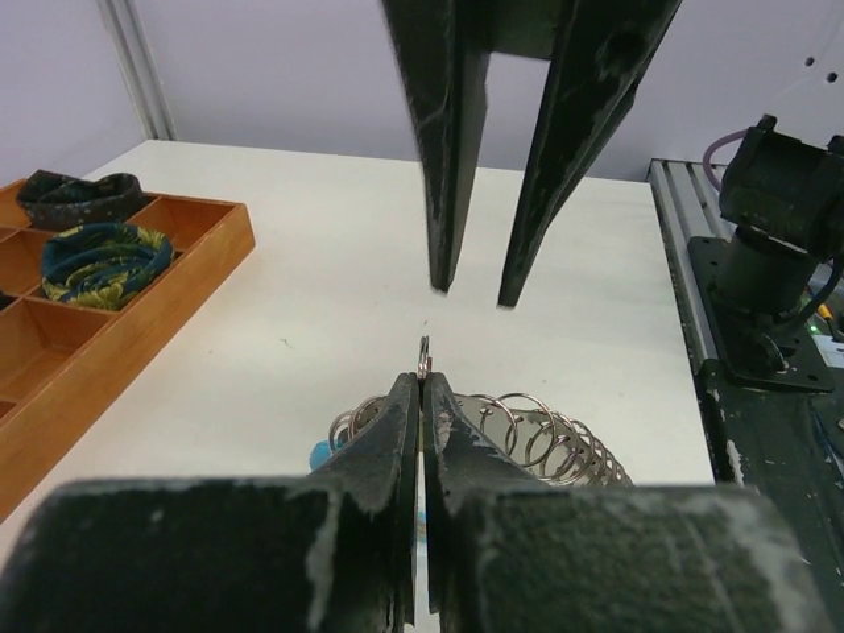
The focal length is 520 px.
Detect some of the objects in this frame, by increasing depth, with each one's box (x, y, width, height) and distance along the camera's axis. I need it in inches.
- wooden compartment box: [0, 181, 255, 340], 12.5 in
- dark green patterned cloth: [41, 223, 133, 87], 16.2 in
- black cloth: [17, 170, 131, 61], 18.0 in

